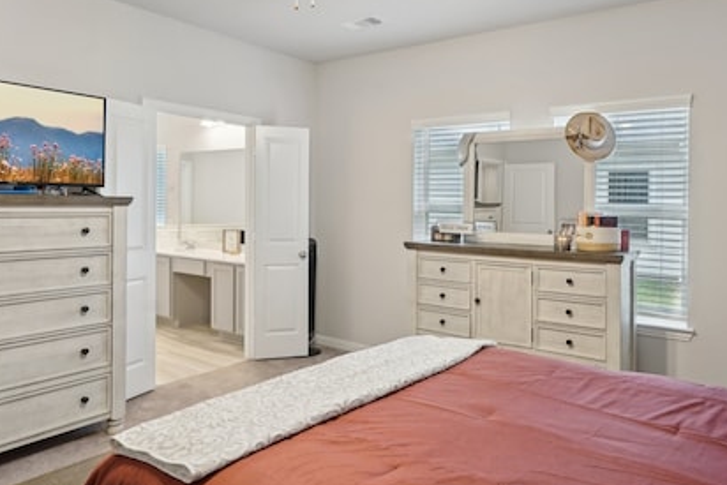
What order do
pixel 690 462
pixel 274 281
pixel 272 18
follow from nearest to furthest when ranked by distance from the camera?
pixel 690 462, pixel 272 18, pixel 274 281

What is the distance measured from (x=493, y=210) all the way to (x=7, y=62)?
3.16m

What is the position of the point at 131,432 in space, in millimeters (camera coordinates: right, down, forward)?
(-626, 516, 1614)

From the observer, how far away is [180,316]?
20.0ft

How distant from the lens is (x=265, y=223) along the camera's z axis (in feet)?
15.6

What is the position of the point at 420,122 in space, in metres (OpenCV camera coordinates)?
(0.49, -1.00, 4.56)

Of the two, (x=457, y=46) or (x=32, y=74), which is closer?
(x=32, y=74)

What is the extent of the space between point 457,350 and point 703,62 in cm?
247

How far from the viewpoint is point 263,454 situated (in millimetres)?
1448

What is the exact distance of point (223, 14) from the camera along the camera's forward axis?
3.98 meters

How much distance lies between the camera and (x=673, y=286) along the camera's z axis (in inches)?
137

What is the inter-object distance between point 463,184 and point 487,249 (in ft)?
2.69

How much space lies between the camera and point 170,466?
1.42 metres

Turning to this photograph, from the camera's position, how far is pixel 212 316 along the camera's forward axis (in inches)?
221

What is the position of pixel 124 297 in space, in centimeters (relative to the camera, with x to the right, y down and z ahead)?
(-139, 31, 343)

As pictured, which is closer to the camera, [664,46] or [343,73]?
[664,46]

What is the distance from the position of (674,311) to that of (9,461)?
12.8 feet

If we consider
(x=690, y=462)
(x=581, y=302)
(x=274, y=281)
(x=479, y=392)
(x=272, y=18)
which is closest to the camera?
(x=690, y=462)

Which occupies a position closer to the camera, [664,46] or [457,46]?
[664,46]

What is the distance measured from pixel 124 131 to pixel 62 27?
707 mm

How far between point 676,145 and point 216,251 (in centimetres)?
457

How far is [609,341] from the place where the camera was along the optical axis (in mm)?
3092

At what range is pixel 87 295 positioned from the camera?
3.26 m
